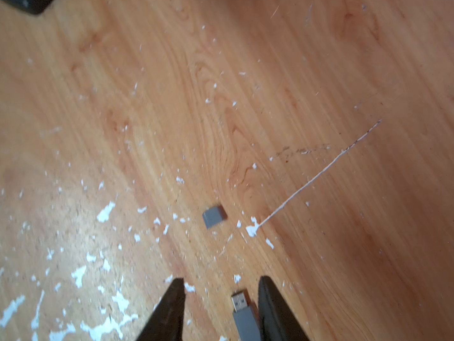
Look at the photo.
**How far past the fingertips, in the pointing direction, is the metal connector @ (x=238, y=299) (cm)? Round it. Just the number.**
7

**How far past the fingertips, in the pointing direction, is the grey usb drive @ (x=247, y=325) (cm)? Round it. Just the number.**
5

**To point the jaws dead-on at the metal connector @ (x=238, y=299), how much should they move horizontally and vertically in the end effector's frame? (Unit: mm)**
right by 13 / down by 103

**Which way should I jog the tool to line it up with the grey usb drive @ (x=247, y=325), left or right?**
right

